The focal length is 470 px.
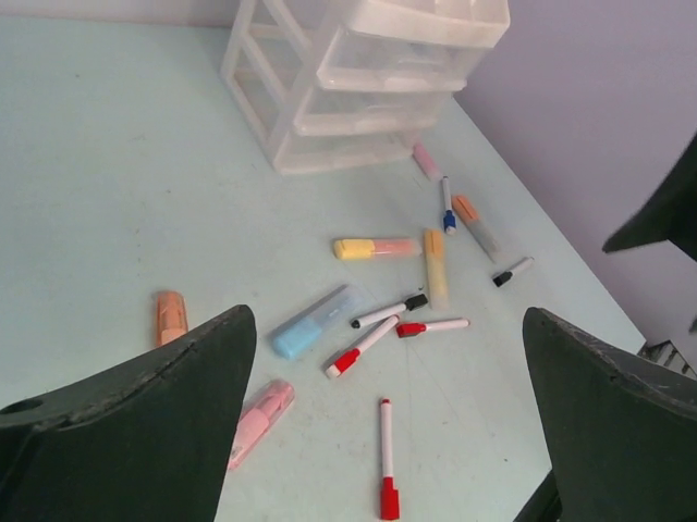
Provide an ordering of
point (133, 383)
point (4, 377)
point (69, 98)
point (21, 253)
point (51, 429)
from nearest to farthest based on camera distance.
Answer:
1. point (51, 429)
2. point (133, 383)
3. point (4, 377)
4. point (21, 253)
5. point (69, 98)

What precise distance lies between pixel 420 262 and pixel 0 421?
0.54m

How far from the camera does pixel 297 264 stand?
19.69 inches

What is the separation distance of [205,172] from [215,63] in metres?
0.19

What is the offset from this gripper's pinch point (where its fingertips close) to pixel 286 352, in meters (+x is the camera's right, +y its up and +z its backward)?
(-0.066, -0.064, -0.276)

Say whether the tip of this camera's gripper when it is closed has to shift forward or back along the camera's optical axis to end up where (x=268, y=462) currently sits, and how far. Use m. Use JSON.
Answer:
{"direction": "forward", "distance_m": 0.234}

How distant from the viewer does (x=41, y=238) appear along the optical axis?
1.322 feet

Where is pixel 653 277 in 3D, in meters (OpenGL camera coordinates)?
(0.513, -0.028, -0.737)

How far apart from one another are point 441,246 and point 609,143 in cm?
37.6

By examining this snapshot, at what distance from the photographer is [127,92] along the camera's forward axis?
0.52m

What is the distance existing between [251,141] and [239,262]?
0.17 m

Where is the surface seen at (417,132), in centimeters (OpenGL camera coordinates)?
(9.8, 18.0, -64.9)

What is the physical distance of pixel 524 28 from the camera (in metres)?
0.78

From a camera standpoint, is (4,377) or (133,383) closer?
(133,383)

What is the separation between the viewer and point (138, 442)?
0.282 feet

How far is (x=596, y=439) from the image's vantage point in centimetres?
9.2

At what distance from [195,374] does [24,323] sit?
0.33 meters

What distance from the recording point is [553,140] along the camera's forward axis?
2.605 feet

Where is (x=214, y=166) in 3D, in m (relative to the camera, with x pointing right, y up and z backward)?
(-0.144, 0.102, -0.522)

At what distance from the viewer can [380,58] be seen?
1.541 ft

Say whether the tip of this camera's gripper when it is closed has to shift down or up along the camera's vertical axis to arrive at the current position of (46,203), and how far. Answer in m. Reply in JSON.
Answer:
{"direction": "up", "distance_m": 0.067}

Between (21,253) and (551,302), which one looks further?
(551,302)

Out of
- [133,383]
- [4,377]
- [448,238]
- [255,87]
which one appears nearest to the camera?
[133,383]

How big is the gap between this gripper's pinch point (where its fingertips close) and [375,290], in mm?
379

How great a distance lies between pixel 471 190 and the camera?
2.361 feet

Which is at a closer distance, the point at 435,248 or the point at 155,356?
the point at 155,356

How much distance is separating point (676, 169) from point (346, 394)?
1.126ft
